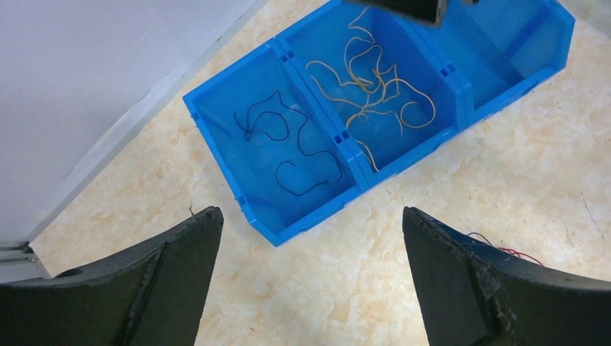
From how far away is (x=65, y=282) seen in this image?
0.061 meters

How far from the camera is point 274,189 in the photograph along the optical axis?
1.620 feet

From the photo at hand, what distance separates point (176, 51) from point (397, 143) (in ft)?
1.363

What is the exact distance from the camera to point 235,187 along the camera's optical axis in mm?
394

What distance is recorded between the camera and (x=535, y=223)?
0.431m

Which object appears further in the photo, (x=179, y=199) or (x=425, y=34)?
(x=179, y=199)

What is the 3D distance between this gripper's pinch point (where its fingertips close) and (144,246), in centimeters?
7.5

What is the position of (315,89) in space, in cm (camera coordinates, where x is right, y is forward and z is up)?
(0.6, 39.8, 10.6)

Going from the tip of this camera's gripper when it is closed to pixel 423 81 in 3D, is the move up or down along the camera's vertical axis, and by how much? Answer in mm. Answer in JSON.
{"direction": "up", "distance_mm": 145}

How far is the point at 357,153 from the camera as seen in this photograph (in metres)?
0.376

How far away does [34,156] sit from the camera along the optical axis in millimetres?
489

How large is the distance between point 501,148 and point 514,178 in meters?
0.048

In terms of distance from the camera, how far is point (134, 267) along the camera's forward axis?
7.8cm

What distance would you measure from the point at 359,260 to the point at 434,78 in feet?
0.892

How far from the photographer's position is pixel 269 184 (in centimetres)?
49.7

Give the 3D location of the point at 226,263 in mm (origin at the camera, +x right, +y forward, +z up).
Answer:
(-133, 491, -143)

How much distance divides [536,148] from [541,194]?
0.068 meters

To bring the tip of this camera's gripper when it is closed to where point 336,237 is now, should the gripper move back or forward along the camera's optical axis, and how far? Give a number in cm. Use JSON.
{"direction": "forward", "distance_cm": 32.2}

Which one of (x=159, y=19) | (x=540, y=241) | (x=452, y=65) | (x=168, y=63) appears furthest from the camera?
(x=168, y=63)

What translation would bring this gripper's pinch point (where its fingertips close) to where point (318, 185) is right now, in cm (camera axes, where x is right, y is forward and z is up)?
(1.2, 33.5, 0.0)

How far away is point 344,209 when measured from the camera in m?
0.476

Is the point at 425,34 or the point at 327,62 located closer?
the point at 425,34

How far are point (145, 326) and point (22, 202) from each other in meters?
0.632

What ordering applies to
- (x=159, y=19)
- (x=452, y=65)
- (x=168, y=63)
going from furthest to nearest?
(x=168, y=63) > (x=159, y=19) > (x=452, y=65)

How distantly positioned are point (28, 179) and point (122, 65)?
24.4 cm

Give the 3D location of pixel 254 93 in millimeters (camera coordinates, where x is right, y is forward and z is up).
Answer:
(-88, 490, 126)

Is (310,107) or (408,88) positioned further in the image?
(408,88)
